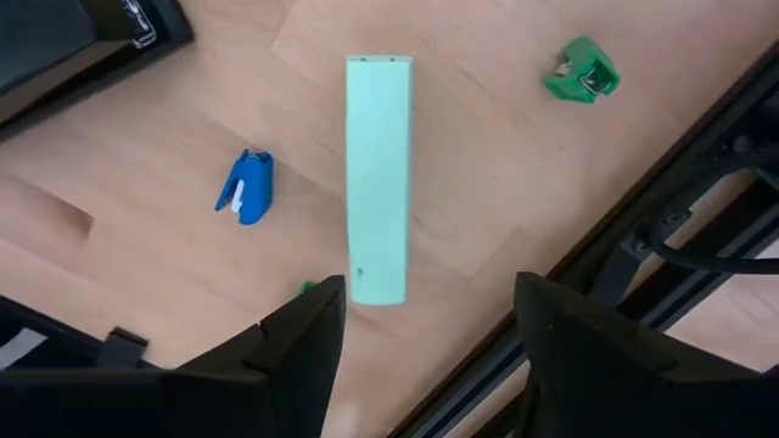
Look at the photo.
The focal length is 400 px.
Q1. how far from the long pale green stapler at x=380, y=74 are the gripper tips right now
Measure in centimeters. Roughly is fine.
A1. 10 cm.

